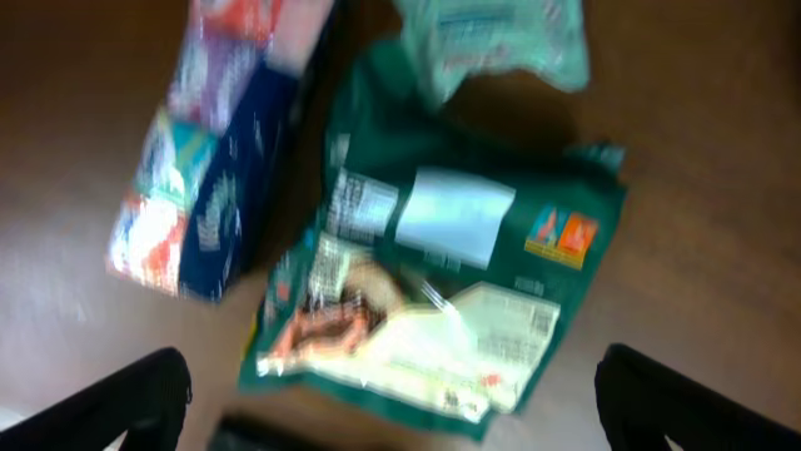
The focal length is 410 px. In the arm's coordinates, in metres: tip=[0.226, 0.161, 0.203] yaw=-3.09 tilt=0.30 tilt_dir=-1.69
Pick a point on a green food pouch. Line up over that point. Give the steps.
Green food pouch: pixel (429, 282)
Where the gripper would land: (388, 253)
Error right in the picture ~ 0.023 m
Error up in the picture ~ -0.018 m
Picture right, in the arm's axes = (cos(yaw), sin(yaw)) = (cos(-3.09), sin(-3.09)) = (-0.999, -0.052)
Picture up, in the arm's axes = (-sin(yaw), cos(yaw)) = (0.052, -0.999)
Move = error right * picture right + error up * picture up = 0.023 * (-0.999, -0.052) + (-0.018) * (0.052, -0.999) = (-0.024, 0.017) m
New position = tip + move = (0.226, 0.161) + (-0.024, 0.017) = (0.202, 0.178) m
Distance to move = sqrt((-0.024)**2 + 0.017**2) = 0.029 m
Lined up already (within 0.02 m)? 0.029 >= 0.02, so no
